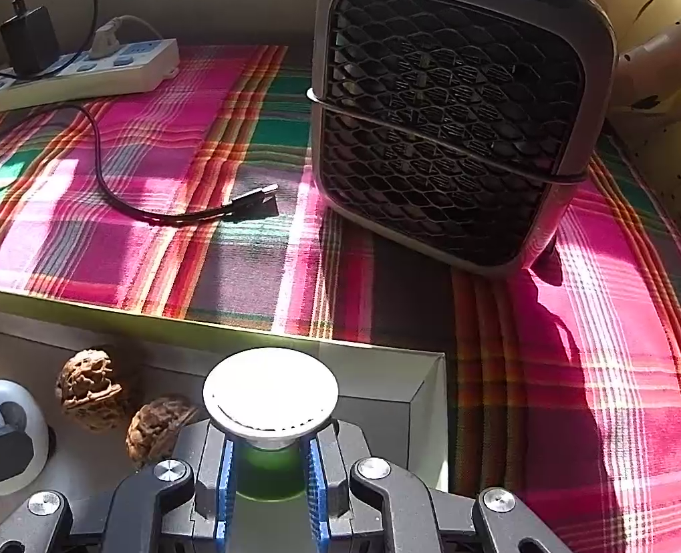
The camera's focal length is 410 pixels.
Report the depth value at the spot at (131, 530).

Roughly 2.1 inches from the viewpoint.

Report the depth value at the spot at (393, 312).

Roughly 6.8 inches from the viewpoint.

Report the depth value at the spot at (347, 177).

Roughly 6.8 inches from the viewpoint.

Report the depth value at the spot at (142, 234).

Roughly 7.3 inches from the viewpoint.

Report the depth value at the spot at (152, 159).

Roughly 9.0 inches from the viewpoint.

